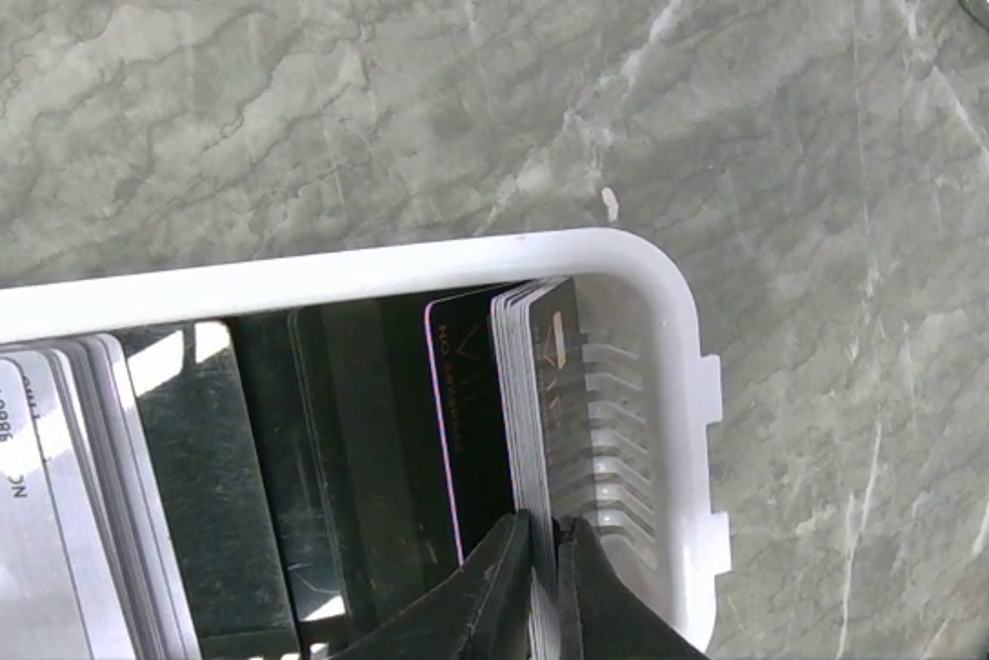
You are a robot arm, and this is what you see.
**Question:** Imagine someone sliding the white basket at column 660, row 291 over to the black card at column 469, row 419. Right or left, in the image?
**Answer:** left

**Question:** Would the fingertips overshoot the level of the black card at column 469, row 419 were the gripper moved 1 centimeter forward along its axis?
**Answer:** no

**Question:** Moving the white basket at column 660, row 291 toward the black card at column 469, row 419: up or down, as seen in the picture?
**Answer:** down

